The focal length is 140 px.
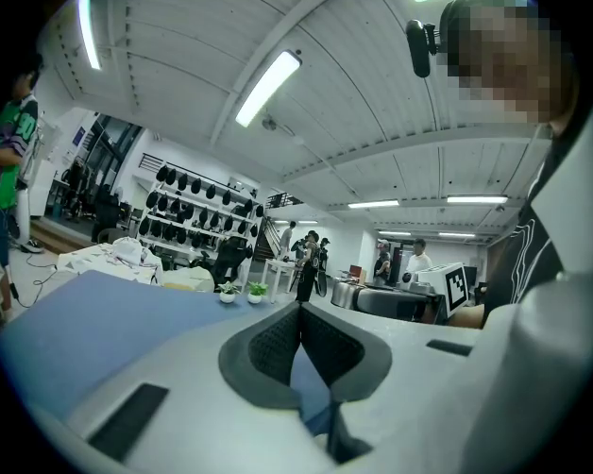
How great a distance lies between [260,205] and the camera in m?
2.725

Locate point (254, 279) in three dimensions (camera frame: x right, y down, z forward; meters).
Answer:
(-1.097, 1.130, 3.569)

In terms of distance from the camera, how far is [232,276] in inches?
80.54

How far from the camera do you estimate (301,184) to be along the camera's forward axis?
12.206ft

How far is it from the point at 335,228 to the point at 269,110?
4314 millimetres

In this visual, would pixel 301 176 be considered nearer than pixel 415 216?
Yes

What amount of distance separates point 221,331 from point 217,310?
0.425 ft

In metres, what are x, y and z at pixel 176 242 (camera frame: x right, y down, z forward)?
(-1.995, 0.098, 1.950)

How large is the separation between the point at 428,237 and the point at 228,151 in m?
6.563

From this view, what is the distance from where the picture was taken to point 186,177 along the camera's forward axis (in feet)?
5.866

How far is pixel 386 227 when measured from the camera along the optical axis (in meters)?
4.622

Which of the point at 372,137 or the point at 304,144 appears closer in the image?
the point at 372,137

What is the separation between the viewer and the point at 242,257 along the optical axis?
208.9 cm

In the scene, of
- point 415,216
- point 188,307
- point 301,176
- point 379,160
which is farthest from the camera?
point 415,216

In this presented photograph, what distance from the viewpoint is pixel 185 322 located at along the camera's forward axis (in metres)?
0.321

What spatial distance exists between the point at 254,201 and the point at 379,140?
2.379 metres

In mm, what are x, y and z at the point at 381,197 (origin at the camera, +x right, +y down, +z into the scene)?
(2210, -1005, 3281)

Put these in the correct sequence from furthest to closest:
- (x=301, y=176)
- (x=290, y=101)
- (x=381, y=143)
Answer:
(x=301, y=176) → (x=381, y=143) → (x=290, y=101)

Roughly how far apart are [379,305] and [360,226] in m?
5.051

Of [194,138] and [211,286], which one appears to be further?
[194,138]

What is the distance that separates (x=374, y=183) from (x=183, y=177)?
11.891 feet

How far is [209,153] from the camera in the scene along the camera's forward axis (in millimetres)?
2463

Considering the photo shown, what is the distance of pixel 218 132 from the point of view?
1940mm
